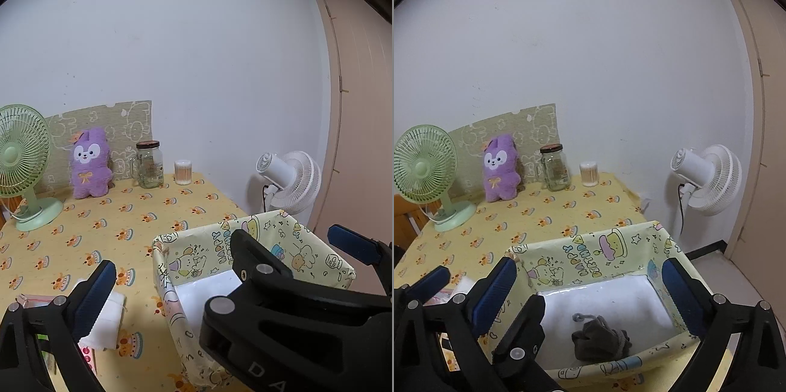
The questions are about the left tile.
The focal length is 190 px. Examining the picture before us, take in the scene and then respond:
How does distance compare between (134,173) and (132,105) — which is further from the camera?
(134,173)

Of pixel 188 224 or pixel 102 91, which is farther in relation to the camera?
pixel 102 91

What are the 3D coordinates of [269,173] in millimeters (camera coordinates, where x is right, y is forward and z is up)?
(275, 659, 88)

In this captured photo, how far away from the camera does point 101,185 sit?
1.645ft

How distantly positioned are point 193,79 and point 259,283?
0.69 m

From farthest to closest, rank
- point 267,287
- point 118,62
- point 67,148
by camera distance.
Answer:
point 67,148
point 118,62
point 267,287

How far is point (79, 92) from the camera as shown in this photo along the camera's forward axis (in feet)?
1.48

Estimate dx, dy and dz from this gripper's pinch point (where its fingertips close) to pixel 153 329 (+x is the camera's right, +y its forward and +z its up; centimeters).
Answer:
(-4.2, 5.2, -11.7)

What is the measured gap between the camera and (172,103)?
1.944 feet

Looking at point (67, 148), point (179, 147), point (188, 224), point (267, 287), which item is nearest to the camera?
point (267, 287)

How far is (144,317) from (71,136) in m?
0.59

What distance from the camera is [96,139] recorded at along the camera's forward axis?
1.627 ft

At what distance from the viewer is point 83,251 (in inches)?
11.67

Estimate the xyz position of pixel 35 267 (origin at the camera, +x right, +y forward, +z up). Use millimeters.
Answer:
(-303, 235, -130)

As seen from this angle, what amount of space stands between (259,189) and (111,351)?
887mm

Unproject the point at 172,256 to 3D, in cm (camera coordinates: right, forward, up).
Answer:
(-2.7, 20.5, -7.0)

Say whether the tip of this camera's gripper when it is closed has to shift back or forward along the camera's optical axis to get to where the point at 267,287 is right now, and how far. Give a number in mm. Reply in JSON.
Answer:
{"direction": "back", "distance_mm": 69}

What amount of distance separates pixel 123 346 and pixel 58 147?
0.62 metres

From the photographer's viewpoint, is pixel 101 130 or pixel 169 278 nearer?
pixel 169 278

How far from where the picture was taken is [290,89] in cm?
73.0

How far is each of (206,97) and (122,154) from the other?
369mm

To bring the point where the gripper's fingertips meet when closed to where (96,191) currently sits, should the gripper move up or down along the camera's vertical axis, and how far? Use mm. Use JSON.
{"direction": "up", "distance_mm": 63}

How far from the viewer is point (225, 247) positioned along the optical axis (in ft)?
0.76

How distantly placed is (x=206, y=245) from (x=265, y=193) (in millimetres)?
571

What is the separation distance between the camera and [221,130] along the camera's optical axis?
0.70 m

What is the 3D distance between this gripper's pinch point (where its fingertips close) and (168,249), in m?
0.07

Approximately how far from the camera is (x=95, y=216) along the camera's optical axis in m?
0.41
